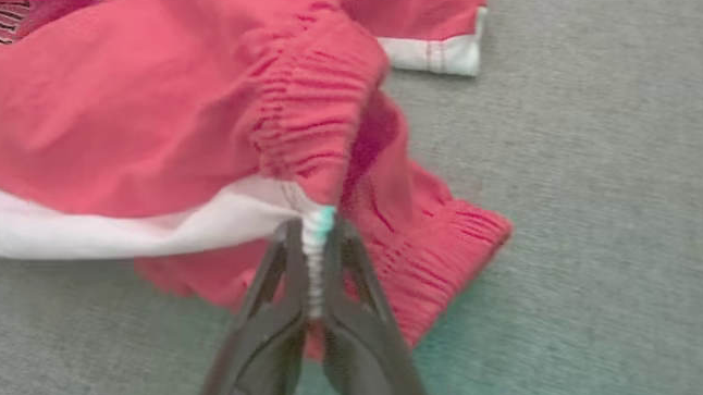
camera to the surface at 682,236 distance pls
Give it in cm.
Somewhere near 16.4 cm.
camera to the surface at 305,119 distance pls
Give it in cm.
Somewhere near 11.4 cm.
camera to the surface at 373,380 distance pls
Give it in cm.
Somewhere near 6.8 cm.
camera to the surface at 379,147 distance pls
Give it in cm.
Somewhere near 13.8 cm.
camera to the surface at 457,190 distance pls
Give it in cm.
Somewhere near 17.3 cm.
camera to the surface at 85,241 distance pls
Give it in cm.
Somewhere near 14.1 cm.
